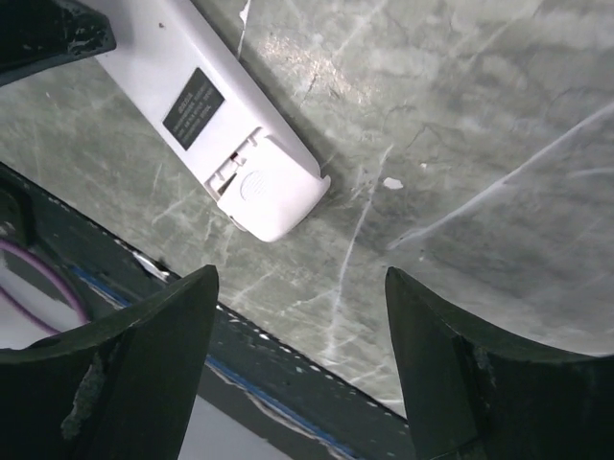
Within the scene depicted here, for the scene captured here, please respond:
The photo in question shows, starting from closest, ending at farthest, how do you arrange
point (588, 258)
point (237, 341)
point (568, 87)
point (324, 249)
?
1. point (568, 87)
2. point (588, 258)
3. point (324, 249)
4. point (237, 341)

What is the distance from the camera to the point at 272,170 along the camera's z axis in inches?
6.25

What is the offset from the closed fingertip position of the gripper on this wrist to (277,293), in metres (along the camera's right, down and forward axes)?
(-0.016, 0.020, 0.074)

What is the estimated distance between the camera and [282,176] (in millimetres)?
159

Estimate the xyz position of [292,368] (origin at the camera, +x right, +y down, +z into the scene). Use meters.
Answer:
(-0.015, 0.094, 0.251)

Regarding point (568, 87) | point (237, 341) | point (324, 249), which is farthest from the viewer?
point (237, 341)

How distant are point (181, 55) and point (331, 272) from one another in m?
0.122

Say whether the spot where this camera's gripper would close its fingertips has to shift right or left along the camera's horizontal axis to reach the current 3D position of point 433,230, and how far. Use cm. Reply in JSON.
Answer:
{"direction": "right", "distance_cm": 5.7}

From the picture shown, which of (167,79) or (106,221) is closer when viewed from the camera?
(167,79)

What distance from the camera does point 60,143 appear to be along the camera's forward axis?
0.244 m

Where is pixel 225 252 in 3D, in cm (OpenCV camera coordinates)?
(-5.3, 1.5, 22.6)

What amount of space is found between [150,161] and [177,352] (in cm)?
14.5

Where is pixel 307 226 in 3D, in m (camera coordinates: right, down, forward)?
(-0.003, -0.001, 0.191)

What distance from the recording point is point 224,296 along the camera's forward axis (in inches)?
9.72

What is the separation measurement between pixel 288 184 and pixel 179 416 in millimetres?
93

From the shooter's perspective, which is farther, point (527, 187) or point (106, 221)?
point (106, 221)

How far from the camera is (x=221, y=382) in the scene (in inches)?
11.30

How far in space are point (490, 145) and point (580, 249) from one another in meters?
0.053

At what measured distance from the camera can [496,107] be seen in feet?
0.431

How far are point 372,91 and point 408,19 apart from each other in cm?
2.7

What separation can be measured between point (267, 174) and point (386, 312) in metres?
0.095

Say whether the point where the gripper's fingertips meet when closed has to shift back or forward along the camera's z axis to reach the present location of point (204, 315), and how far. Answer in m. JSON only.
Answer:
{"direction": "back", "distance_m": 0.020}

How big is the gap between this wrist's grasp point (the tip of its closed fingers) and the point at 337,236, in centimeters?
4.3

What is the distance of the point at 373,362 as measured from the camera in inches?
8.56

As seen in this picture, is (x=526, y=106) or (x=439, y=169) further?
(x=439, y=169)

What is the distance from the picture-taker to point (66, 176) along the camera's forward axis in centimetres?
25.9

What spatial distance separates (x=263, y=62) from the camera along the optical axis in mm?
159
